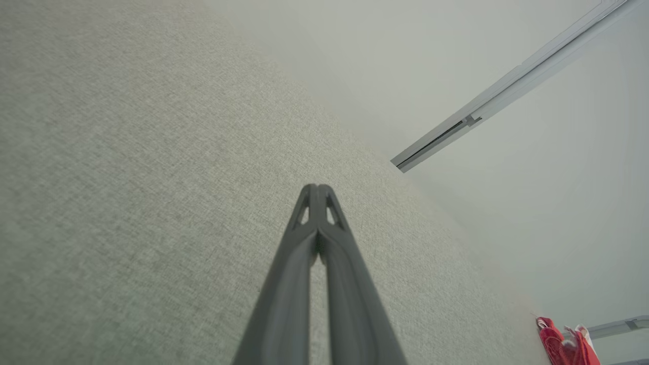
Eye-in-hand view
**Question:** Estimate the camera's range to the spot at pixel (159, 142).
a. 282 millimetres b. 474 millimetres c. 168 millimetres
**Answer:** c

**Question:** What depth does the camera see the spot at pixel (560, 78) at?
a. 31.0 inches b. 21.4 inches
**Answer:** b

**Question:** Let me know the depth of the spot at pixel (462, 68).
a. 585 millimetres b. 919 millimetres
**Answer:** a

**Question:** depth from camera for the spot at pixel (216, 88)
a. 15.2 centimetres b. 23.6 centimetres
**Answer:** b

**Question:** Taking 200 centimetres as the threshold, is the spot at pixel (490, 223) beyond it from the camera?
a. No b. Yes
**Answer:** a

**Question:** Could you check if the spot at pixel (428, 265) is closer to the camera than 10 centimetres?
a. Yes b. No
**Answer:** b

